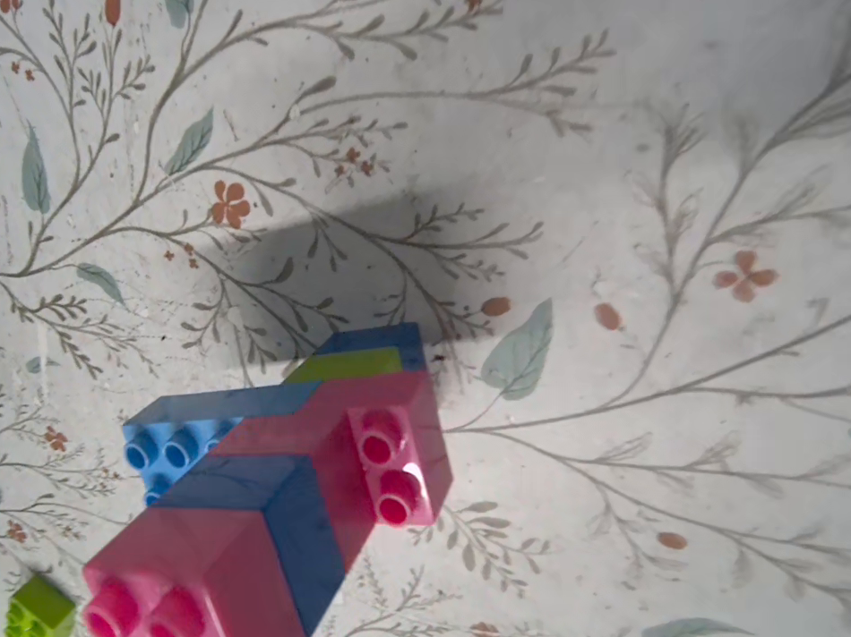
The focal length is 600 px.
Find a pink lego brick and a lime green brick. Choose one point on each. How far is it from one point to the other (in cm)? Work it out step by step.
Pink lego brick: at (191, 608), depth ≈ 10.4 cm
Lime green brick: at (370, 362), depth ≈ 17.5 cm
Difference in the image plane ≈ 5.2 cm
Depth difference = 17.5 - 10.4 = 7.1 cm
Distance = √(difference in the image plane² + depth difference²) = √(5.2² + 7.1²) = 8.8 cm
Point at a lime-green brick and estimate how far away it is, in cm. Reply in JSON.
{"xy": [42, 612], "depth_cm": 34.2}
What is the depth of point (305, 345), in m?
0.216
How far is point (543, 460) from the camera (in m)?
0.195
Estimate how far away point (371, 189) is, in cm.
18.4
